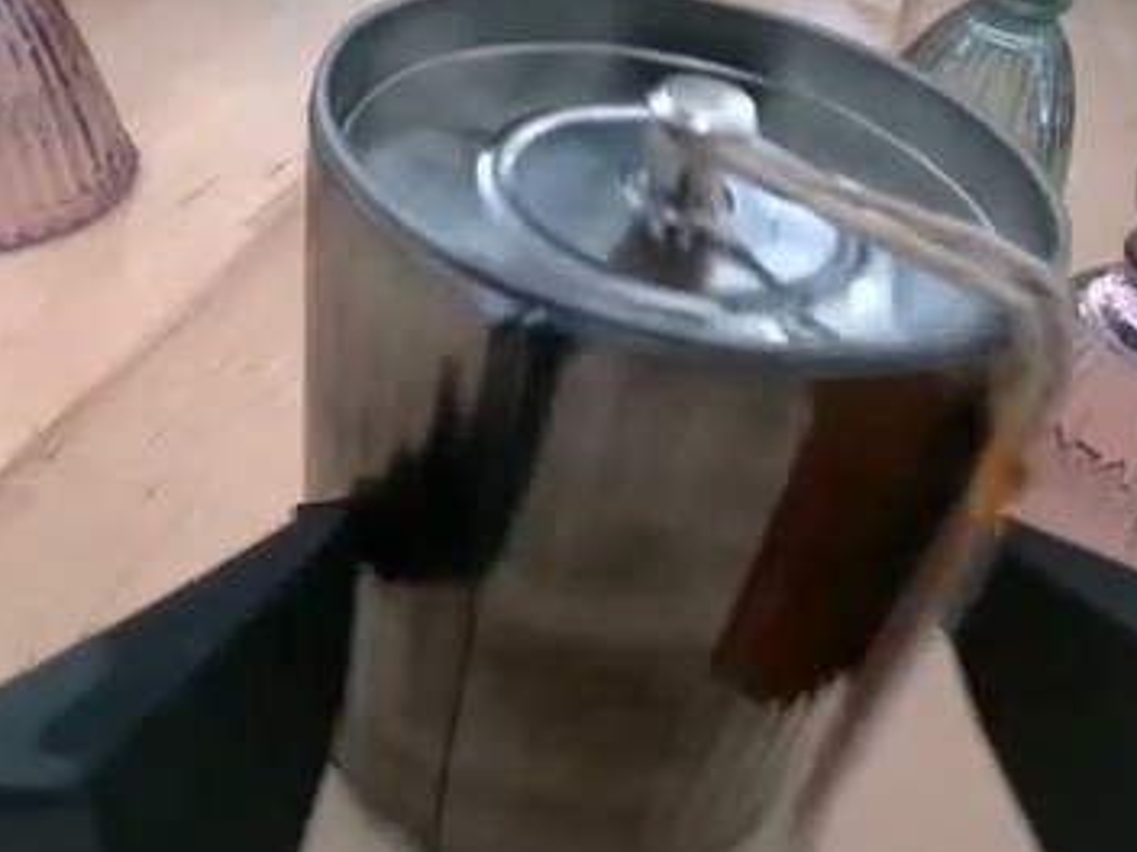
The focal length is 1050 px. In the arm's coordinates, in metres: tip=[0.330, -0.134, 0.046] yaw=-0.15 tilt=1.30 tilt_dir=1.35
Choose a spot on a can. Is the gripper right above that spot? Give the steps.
Can: pixel (644, 434)
Where the gripper would land: (661, 560)
Error right in the picture ≈ -0.009 m
Error up in the picture ≈ -0.012 m, ignoring height (the point only appears above the landing spot because of the viewpoint)
Picture right, in the arm's axes = (cos(yaw), sin(yaw)) = (cos(-0.15), sin(-0.15)) = (0.989, -0.149)
Picture up, in the arm's axes = (-sin(yaw), cos(yaw)) = (0.149, 0.989)
Move = error right × picture right + error up × picture up = -0.009 × (0.989, -0.149) + (-0.012) × (0.149, 0.989) = (-0.011, -0.011) m
Target = tip + move = (0.330, -0.134) + (-0.011, -0.011) = (0.319, -0.145) m
Length of the move = √((-0.011)² + (-0.011)²) = 0.016 m
Lined up (within 0.02 m)? 0.016 < 0.02, so yes
